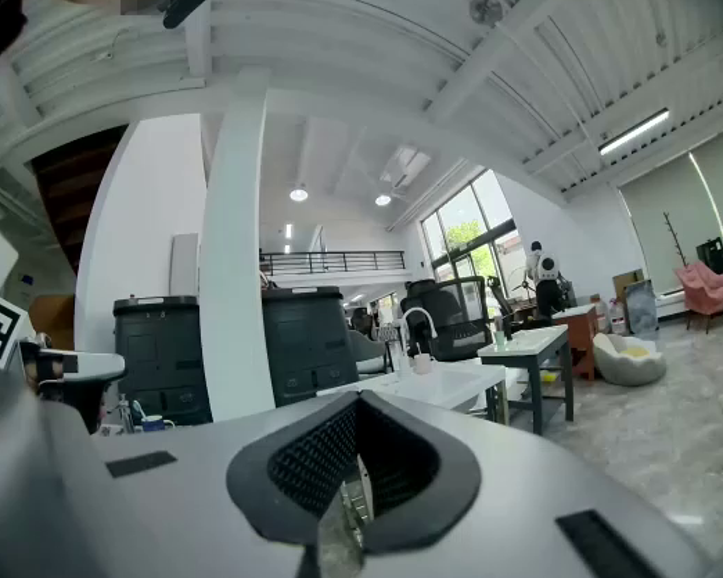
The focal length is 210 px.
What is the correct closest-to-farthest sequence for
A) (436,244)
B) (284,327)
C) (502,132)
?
1. (284,327)
2. (502,132)
3. (436,244)

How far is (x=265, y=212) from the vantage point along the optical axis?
574.7cm

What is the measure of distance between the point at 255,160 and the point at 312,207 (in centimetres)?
597.8

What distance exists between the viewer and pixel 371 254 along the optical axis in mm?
7214

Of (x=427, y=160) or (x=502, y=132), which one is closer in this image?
(x=502, y=132)

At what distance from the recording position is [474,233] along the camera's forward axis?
202.74 inches

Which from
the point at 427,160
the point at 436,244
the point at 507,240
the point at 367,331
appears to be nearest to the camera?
the point at 367,331

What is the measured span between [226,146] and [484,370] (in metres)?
1.544

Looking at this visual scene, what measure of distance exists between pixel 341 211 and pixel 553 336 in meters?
6.717

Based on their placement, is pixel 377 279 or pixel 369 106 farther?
pixel 377 279

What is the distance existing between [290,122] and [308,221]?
3038 mm

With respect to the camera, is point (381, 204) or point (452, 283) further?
point (381, 204)

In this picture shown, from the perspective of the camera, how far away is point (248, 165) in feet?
2.639

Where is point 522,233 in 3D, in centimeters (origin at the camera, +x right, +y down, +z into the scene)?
(351.2, -122.0, 383.6)

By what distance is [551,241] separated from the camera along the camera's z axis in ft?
10.817

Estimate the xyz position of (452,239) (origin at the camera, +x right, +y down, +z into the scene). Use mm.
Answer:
(2679, -1482, 5834)

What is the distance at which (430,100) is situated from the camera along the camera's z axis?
4.748 ft

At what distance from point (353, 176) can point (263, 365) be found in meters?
5.954

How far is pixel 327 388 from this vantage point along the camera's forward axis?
99.5 cm

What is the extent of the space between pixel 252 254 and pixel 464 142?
84.39 inches

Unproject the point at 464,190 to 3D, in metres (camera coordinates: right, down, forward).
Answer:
(2.868, -2.751, 5.200)

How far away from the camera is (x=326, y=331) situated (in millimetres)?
1081

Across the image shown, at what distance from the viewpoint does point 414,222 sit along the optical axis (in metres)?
7.022
